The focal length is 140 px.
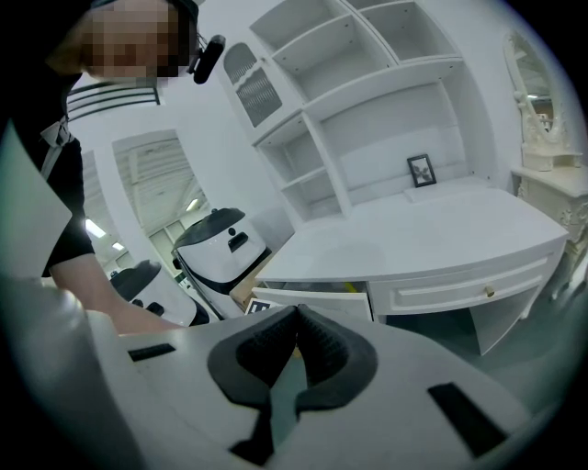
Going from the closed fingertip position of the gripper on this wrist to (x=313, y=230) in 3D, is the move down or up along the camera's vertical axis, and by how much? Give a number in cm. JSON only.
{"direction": "up", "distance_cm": 8.6}

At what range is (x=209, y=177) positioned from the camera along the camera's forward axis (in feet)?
4.24

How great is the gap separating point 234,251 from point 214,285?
258 mm

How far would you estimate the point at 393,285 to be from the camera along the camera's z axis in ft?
0.91

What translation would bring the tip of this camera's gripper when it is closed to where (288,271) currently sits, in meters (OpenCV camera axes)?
(-0.023, 0.063, 0.360)

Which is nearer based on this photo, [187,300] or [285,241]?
[187,300]

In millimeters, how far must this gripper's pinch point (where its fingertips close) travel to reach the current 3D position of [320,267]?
316

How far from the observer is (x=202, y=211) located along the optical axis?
4719 mm

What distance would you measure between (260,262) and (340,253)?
74.3 centimetres

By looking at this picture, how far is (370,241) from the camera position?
1.330ft

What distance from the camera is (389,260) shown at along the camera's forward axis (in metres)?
0.31

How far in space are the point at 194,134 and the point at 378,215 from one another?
6.168 feet

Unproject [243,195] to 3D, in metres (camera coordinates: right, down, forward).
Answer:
(-0.491, -0.388, 1.193)

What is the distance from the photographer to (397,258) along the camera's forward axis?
0.30 m

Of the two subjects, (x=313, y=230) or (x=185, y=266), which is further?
(x=185, y=266)

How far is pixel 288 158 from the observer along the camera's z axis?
2.686 ft

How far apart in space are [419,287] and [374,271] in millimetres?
117

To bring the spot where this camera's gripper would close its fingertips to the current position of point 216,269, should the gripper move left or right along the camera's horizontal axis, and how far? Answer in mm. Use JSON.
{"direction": "left", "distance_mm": 494}

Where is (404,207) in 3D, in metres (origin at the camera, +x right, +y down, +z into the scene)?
(0.447, -0.128, 0.491)

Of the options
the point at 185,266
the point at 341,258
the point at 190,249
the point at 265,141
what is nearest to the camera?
the point at 341,258

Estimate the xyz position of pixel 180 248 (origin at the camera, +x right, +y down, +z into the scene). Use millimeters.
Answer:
(-762, 71, 747)

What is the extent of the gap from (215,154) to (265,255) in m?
1.09

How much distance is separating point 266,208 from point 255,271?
1.930ft

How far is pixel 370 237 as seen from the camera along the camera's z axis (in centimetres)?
42.8

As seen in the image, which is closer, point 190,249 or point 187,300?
point 187,300

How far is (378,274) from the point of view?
0.29 m

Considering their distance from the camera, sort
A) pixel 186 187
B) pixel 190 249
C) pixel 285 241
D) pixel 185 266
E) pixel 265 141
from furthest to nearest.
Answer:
pixel 186 187 > pixel 285 241 > pixel 185 266 > pixel 190 249 > pixel 265 141
